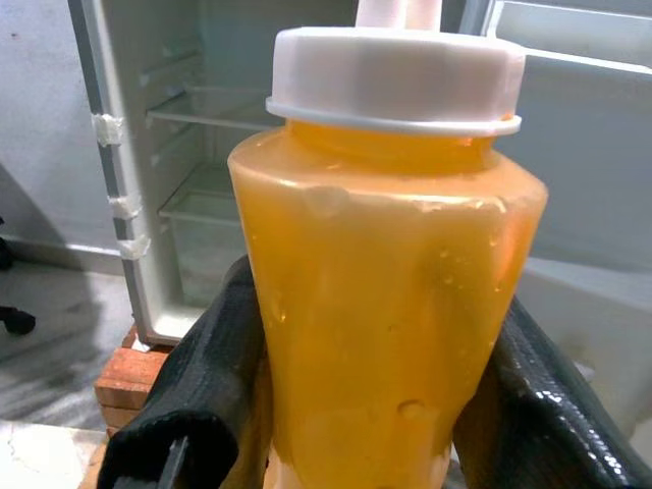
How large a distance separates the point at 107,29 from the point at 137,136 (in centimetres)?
14.8

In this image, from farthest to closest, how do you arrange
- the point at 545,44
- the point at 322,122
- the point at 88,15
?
the point at 88,15
the point at 545,44
the point at 322,122

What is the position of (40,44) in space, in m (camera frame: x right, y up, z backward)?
(-0.634, 0.436, -0.921)

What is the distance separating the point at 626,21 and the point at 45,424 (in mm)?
1125

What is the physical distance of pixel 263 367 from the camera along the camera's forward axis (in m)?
0.06

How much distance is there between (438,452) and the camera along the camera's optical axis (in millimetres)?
69

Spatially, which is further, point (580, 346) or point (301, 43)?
point (580, 346)

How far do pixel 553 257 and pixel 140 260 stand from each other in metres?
0.61

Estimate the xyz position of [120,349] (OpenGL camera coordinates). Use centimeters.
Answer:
(-39.8, -21.5, -80.4)

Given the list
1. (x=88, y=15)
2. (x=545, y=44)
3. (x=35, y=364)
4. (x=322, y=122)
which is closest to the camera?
(x=322, y=122)

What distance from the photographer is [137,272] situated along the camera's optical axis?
70.1cm

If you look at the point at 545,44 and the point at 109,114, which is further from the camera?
the point at 109,114

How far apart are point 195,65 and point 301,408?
836 mm

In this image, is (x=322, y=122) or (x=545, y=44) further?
(x=545, y=44)

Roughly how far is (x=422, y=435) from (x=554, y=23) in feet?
1.28

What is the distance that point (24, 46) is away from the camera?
36.45 inches

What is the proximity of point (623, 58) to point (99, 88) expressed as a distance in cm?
57.6

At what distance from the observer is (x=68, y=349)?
1.00 meters

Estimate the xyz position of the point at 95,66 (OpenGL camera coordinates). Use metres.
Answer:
(-0.292, 0.221, -0.524)

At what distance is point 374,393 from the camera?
0.06m

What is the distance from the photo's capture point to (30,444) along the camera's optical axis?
82.6cm

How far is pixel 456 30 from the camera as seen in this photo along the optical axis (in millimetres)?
429

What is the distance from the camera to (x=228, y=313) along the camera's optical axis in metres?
0.06
